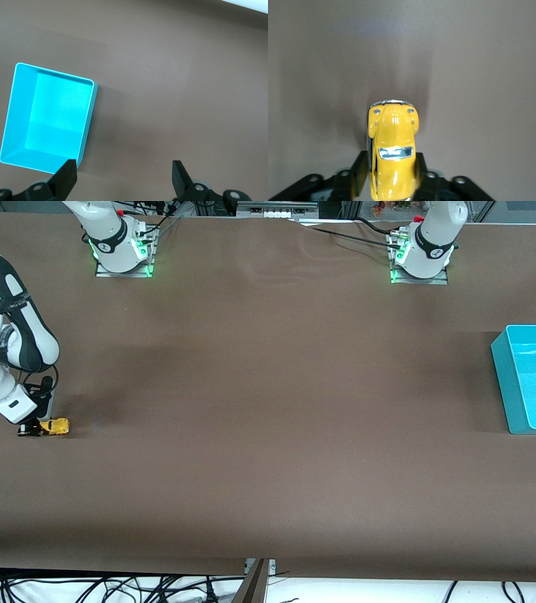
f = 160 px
The bin at x=88, y=121 closer than pixel x=45, y=193? -> no
i need the depth for pixel x=248, y=81
Round it. Write numbers in words. -> fifty-nine centimetres
Give me the range from the camera to pixel x=143, y=80. Round it. Write numbers in words. -> fifty-nine centimetres
Can you tell how far pixel x=210, y=104 is from the camera? Round it. Write numbers in words. -> sixty centimetres
depth of pixel x=174, y=124
Round it. Write numbers in words. -> sixty-one centimetres
What depth does the camera see pixel x=17, y=32 at? Round it. Write numbers in words. -> fifty-seven centimetres
what depth is pixel x=156, y=119 at
Round it. Write numbers in words. -> sixty centimetres
Estimate the distance that separates the bin at x=88, y=121 and pixel x=156, y=119. Round it. Write numbers in words. -> twenty-five centimetres
